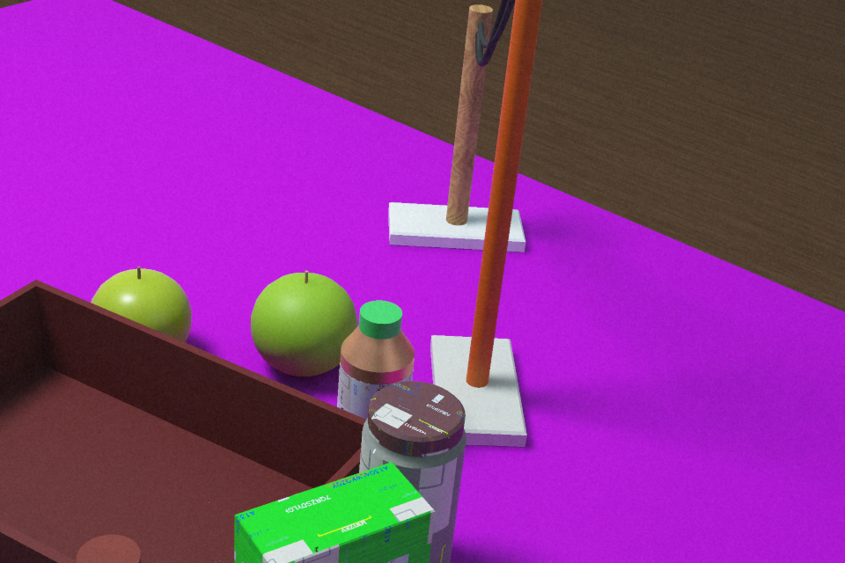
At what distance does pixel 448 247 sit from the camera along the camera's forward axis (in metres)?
1.19

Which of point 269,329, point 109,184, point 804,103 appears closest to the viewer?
point 269,329

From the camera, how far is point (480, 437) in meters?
0.94

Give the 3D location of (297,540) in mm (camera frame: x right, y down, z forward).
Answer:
(-57, 118, 574)

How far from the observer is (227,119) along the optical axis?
1387mm

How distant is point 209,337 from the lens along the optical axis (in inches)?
40.58

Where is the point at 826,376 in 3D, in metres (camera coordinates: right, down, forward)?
(0.340, 0.080, 1.060)

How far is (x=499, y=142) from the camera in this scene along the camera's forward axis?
2.864 ft

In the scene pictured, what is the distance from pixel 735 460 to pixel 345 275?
0.38m

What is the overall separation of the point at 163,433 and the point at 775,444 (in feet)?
1.53

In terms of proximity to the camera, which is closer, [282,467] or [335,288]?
[282,467]

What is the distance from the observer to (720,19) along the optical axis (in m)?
4.44

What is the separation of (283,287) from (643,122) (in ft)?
9.15

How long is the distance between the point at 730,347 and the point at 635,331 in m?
0.08

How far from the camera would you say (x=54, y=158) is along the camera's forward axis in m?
1.27

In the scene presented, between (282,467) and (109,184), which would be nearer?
(282,467)

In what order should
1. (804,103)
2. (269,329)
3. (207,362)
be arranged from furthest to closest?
1. (804,103)
2. (269,329)
3. (207,362)

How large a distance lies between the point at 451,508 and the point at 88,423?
0.30 m

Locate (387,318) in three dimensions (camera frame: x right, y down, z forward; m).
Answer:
(-0.024, 0.026, 0.881)

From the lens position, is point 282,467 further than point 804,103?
No

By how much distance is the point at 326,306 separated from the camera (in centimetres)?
95.7

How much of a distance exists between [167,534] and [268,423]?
10.2 cm

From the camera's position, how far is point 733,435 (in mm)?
981
